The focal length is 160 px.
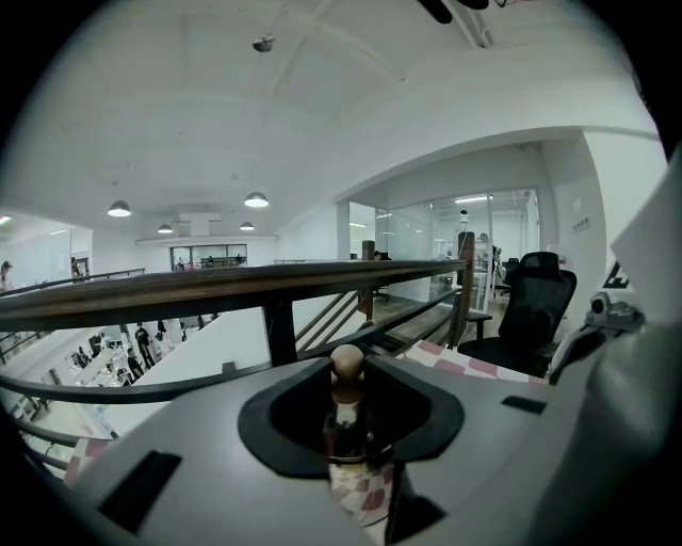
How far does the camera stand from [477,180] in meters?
1.974

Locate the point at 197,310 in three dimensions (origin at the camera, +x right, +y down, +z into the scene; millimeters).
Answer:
(-251, 60, 218)

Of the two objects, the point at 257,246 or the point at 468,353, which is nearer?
the point at 468,353

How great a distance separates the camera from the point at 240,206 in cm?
460.0

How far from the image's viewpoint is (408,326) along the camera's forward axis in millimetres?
2393

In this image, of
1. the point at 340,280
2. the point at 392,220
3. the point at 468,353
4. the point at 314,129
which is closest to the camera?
the point at 340,280

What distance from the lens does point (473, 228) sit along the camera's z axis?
2.748 metres

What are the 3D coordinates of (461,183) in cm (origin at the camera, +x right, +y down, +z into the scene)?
(212.6, -165.0, 226.6)

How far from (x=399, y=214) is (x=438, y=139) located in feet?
9.475

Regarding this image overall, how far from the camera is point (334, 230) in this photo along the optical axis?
325.6 cm

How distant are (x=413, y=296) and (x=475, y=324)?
5.821 ft

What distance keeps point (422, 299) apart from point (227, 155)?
5536 millimetres

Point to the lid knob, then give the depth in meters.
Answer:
(346, 363), 0.100 meters

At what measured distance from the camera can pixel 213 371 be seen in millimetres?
1262

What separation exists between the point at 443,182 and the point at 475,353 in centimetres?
290.4

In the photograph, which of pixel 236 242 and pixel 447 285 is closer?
pixel 447 285

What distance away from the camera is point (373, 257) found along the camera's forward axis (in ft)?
8.075

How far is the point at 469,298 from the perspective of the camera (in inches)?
53.13
